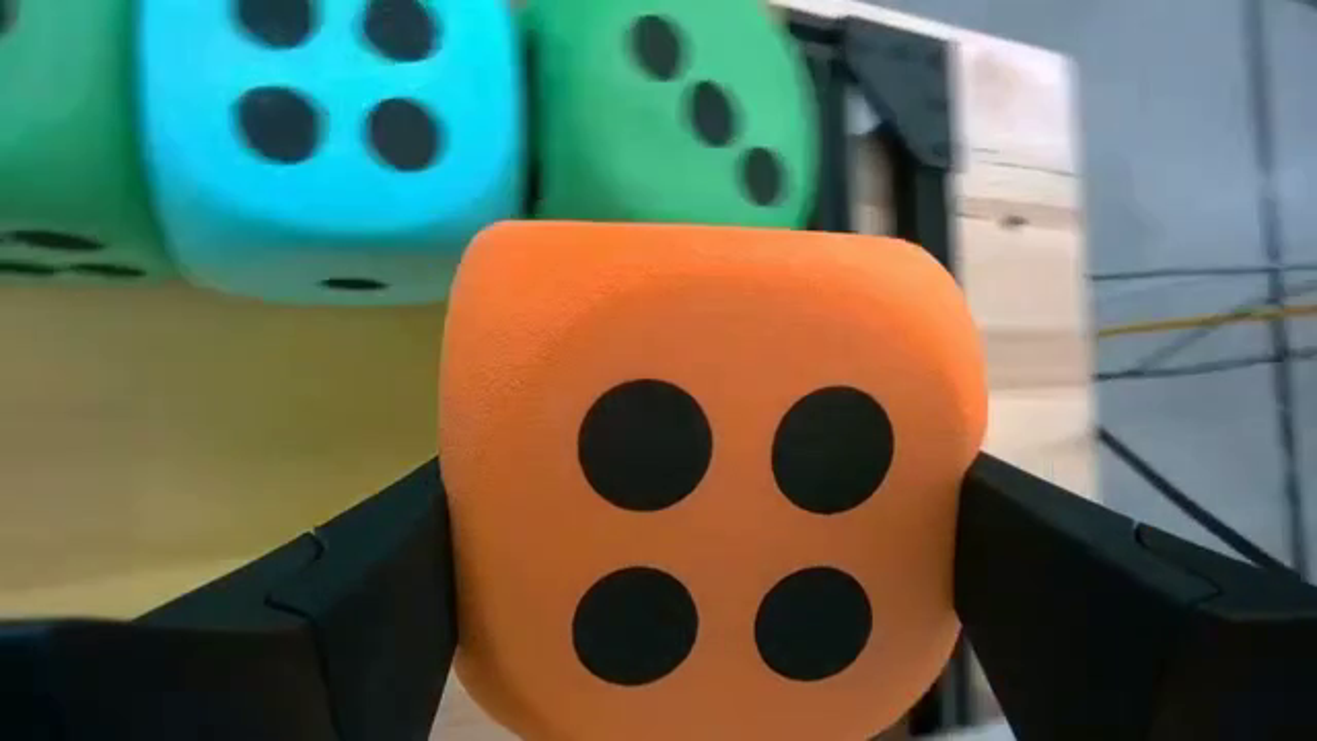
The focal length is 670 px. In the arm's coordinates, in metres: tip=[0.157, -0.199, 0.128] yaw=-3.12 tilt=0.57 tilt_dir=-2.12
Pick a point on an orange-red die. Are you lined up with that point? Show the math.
Orange-red die: at (710, 414)
Where the gripper would land: (720, 481)
Gap right in the picture: about -0.012 m
Gap up in the picture: about 0.010 m
Picture right, in the arm's axes = (cos(yaw), sin(yaw)) = (cos(-3.12), sin(-3.12)) = (-1.000, -0.022)
Picture up, in the arm's axes = (-sin(yaw), cos(yaw)) = (0.022, -1.000)
Move = gap right * picture right + gap up * picture up = -0.012 * (-1.000, -0.022) + 0.010 * (0.022, -1.000) = (0.012, -0.010) m
New position = tip + move = (0.157, -0.199) + (0.012, -0.010) = (0.169, -0.209) m
Length of the move = sqrt(0.012^2 + (-0.010)^2) = 0.016 m
Lined up (within 0.02 m)? 0.016 < 0.02, so yes
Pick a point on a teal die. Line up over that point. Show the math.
Teal die: at (319, 132)
Where the gripper would land: (720, 481)
Gap right in the picture: about -0.071 m
Gap up in the picture: about 0.074 m
Picture right, in the arm's axes = (cos(yaw), sin(yaw)) = (cos(-3.12), sin(-3.12)) = (-1.000, -0.022)
Picture up, in the arm's axes = (-sin(yaw), cos(yaw)) = (0.022, -1.000)
Move = gap right * picture right + gap up * picture up = -0.071 * (-1.000, -0.022) + 0.074 * (0.022, -1.000) = (0.073, -0.072) m
New position = tip + move = (0.157, -0.199) + (0.073, -0.072) = (0.230, -0.271) m
Length of the move = sqrt(0.073^2 + (-0.072)^2) = 0.103 m
Already lined up (within 0.02 m)? 0.103 >= 0.02, so no
